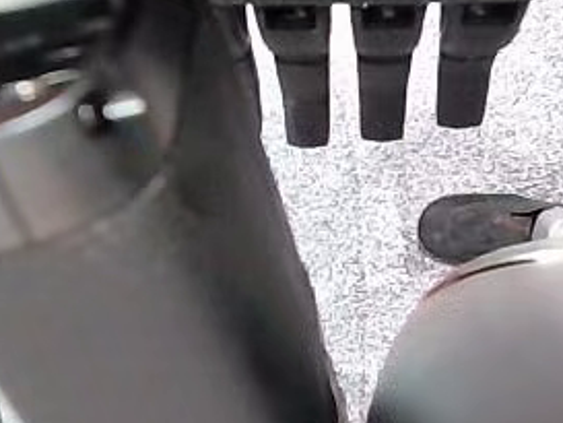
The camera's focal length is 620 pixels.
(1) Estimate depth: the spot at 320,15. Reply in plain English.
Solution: Looking through the camera, the spot at 320,15 is about 111 mm away.
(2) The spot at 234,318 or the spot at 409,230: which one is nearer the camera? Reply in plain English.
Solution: The nearer to the camera, of the spot at 234,318 and the spot at 409,230, is the spot at 234,318.
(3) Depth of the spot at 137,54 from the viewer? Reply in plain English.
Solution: As far as I can tell, the spot at 137,54 is 56 mm from the camera.
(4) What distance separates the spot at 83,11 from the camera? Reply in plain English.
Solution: The spot at 83,11 sits 55 mm from the camera.
